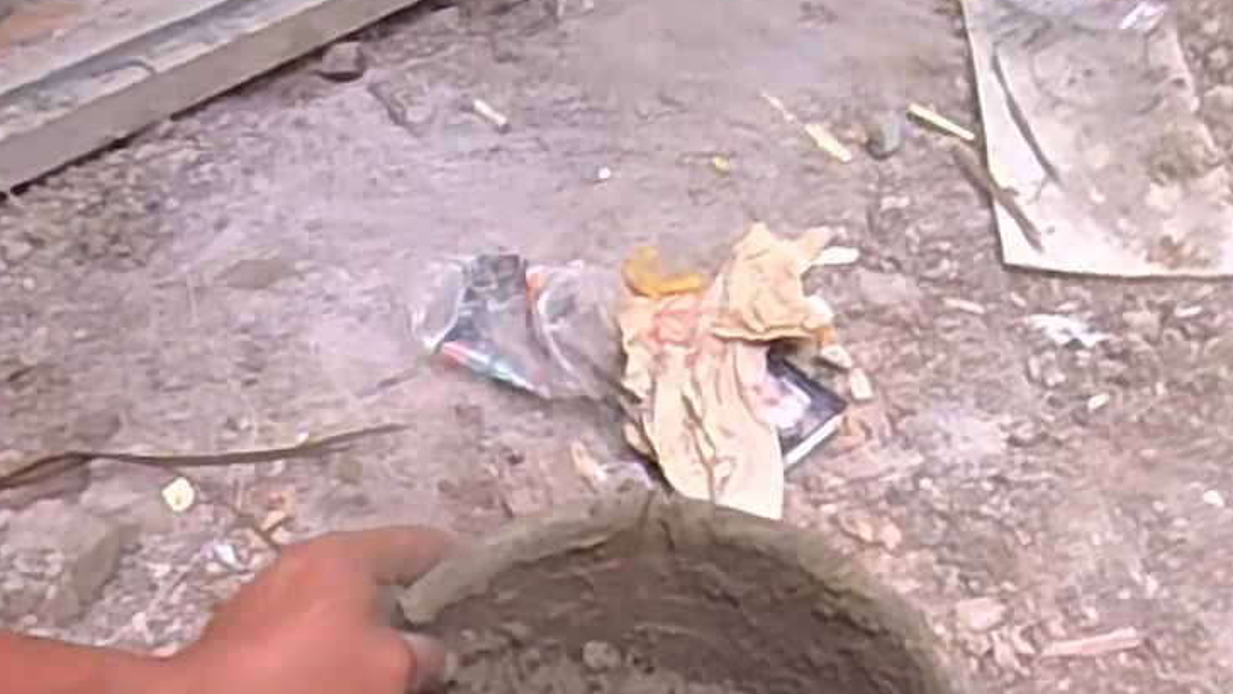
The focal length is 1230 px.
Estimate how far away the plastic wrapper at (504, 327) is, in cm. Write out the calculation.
Opposite edges: (410, 308), (621, 341)
Physical size ≈ 14.4 cm
Size in the image = √((621 - 410)² + (341 - 308)²) = 214 px
Depth = focal length × physical size / size in the image = 1230 × 14.4 / 214 = 82.8 cm
